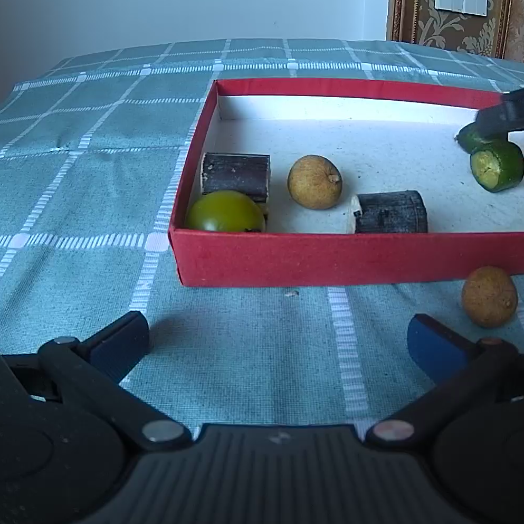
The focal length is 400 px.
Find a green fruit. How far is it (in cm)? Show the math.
Position in the image: (221, 210)
Edge pixels: (189, 211), (260, 211)
Span in pixels = 260 - 189 = 71 px
True span ≈ 3.1 cm
Distance = focal length · true span / span in pixels = 400 · 3.1 / 71 = 17.5 cm
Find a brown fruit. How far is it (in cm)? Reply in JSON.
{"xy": [488, 298], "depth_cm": 14.5}
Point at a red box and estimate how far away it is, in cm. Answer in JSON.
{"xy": [388, 134], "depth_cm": 29.2}
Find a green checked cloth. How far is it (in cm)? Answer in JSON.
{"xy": [33, 232], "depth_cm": 20.3}
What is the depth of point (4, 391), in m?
0.063
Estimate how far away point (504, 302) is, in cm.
14.2
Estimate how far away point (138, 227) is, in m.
0.209
